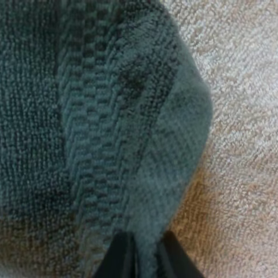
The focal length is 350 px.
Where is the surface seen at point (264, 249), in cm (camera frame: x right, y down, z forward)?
(7.4, 6.5, 21.2)

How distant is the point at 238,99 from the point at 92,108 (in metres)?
0.09

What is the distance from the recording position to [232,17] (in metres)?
0.19

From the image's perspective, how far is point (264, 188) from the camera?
206 millimetres

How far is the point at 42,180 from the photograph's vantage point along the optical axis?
14.7 cm

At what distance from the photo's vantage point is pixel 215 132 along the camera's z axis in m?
0.20

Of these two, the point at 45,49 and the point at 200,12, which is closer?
the point at 45,49

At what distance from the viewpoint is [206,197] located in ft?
0.66

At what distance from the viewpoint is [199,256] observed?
0.672 feet

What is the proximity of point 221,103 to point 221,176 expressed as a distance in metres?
0.04

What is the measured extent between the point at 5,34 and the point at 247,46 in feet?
0.40

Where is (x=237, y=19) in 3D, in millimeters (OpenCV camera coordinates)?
(51, -63, 190)

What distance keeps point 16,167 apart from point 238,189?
0.12 metres

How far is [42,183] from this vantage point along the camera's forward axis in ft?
0.48

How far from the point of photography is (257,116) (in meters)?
0.20

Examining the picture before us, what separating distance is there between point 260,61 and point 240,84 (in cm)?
1.6

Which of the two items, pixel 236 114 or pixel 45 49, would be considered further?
pixel 236 114

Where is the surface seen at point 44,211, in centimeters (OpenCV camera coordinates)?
(-4.0, 3.1, 14.9)

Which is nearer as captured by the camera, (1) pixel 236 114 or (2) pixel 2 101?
(2) pixel 2 101

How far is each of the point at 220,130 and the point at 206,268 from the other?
0.264ft

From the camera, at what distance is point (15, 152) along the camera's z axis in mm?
143
